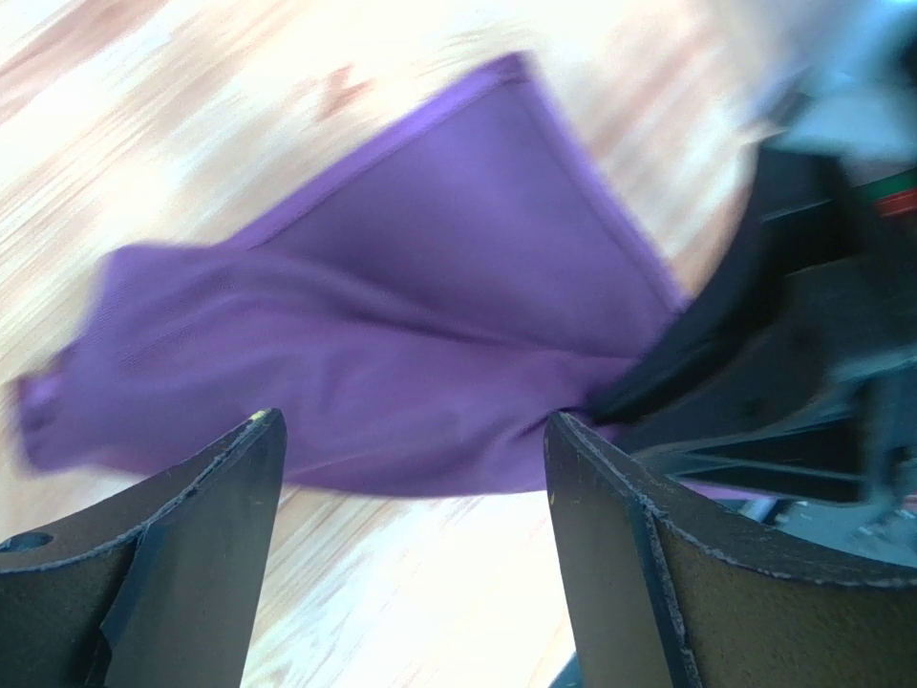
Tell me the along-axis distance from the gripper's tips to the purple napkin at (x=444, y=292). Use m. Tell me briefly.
Roughly 0.07 m.
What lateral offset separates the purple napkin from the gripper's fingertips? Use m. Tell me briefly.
0.01 m right to line up with the purple napkin.
